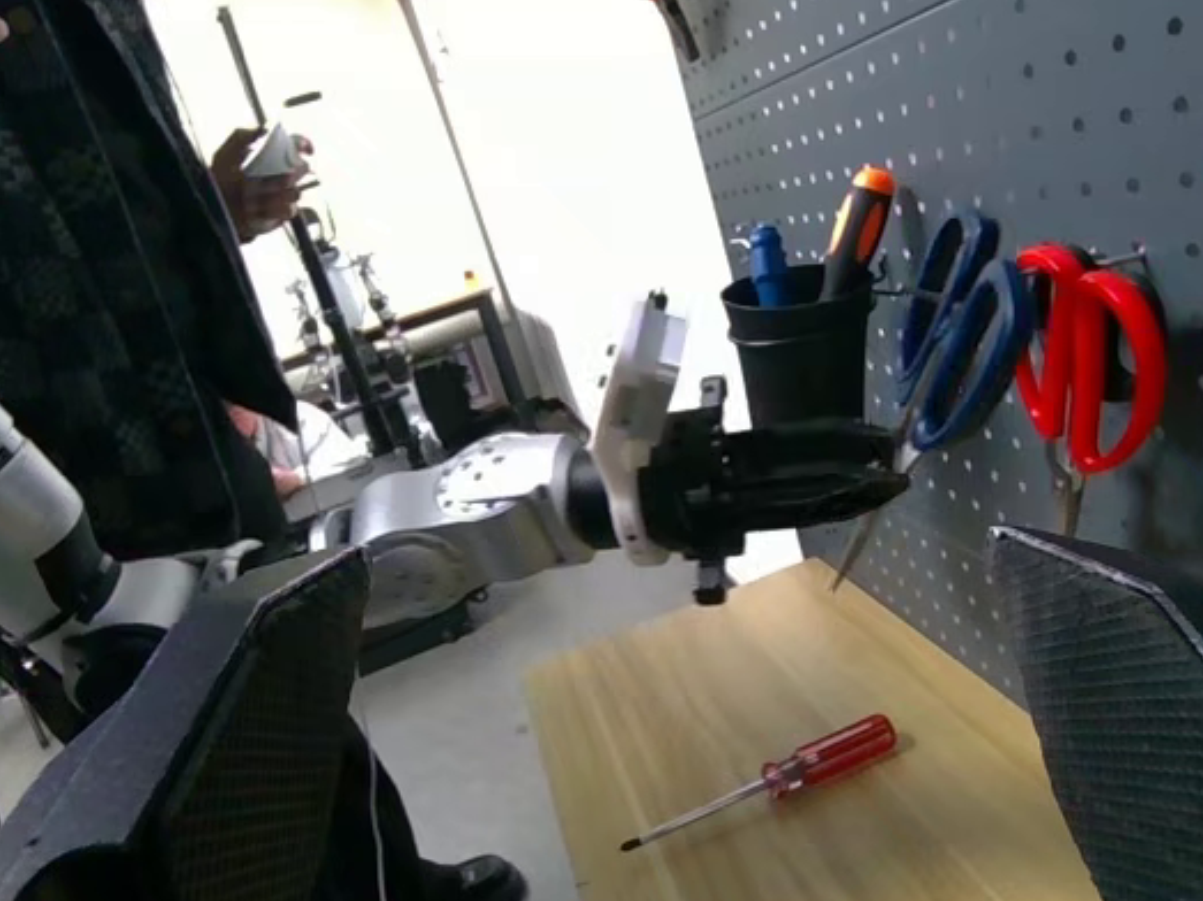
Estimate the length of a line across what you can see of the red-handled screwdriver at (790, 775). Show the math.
Actual span ≈ 17.6 cm
Edge pixels: (621, 850), (892, 730)
Apparent span = √((892 - 621)² + (850 - 730)²) = 296 px
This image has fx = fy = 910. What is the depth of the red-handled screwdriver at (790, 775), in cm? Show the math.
Depth = focal length · actual span / apparent span = 910 · 17.6 / 296 = 54.1 cm
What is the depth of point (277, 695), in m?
0.074
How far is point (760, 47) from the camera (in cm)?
56.4
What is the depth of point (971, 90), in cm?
39.0
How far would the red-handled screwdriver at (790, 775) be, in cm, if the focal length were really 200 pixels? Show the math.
Depth = focal length · actual span / apparent span = 200 · 17.6 / 296 = 11.9 cm
